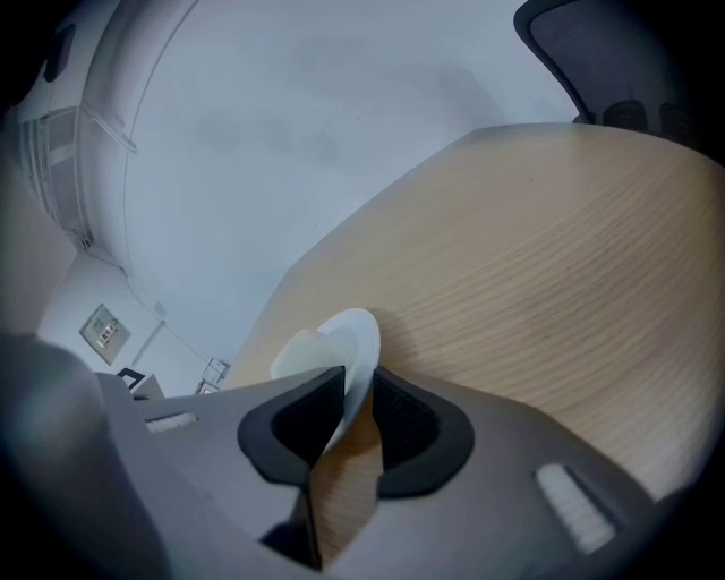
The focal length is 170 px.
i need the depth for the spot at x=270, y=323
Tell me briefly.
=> Looks like 42.9 centimetres.
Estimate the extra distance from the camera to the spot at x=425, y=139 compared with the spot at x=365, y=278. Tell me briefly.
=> The gap is 20.3 centimetres.
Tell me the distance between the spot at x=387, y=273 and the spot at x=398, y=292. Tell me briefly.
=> approx 4.1 centimetres
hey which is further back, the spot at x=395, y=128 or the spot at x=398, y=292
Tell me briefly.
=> I think the spot at x=395, y=128.
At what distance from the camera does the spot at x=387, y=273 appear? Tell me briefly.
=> 20.7 centimetres, roughly.
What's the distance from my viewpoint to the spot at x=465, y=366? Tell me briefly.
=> The camera is 8.7 centimetres from the spot at x=465, y=366.
